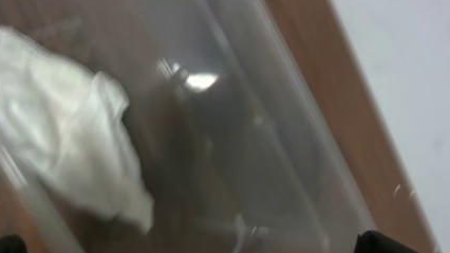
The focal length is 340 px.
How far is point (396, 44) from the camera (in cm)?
32.1
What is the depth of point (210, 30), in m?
0.273
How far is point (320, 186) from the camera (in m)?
0.309
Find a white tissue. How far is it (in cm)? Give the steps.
Pixel: (56, 106)
Edges: (32, 166), (110, 78)
Size in the image = sqrt((110 - 32)^2 + (166 - 78)^2) = 118 px
Physical size ≈ 6.6 cm
Distance = focal length * physical size / size in the image = 340 * 6.6 / 118 = 19.0 cm
